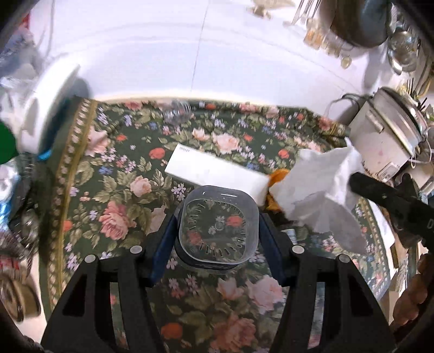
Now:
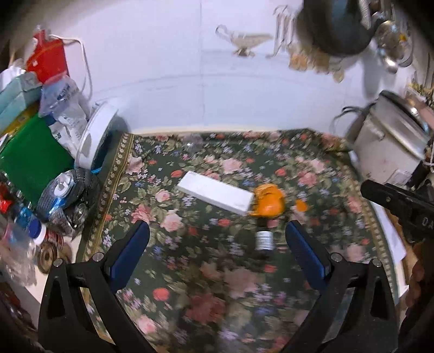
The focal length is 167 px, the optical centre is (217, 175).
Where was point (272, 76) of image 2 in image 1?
[284, 46]
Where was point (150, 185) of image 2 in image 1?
[121, 170]
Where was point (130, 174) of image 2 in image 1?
[92, 156]
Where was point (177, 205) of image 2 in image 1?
[165, 201]
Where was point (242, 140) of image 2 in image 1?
[236, 113]
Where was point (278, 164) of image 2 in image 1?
[279, 144]
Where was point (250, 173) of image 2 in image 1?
[251, 153]
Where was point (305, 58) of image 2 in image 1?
[320, 36]
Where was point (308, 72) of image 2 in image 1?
[320, 51]
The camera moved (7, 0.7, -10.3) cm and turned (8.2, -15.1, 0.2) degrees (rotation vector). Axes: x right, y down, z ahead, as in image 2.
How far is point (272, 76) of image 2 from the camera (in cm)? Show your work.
Same point in image 1: (284, 46)
Lens distortion: too large to triangulate
Depth by eye ≈ 34.8 cm
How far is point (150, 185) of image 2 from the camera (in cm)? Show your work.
Same point in image 1: (121, 170)
Lens distortion: too large to triangulate
Depth by eye ≈ 37.1 cm
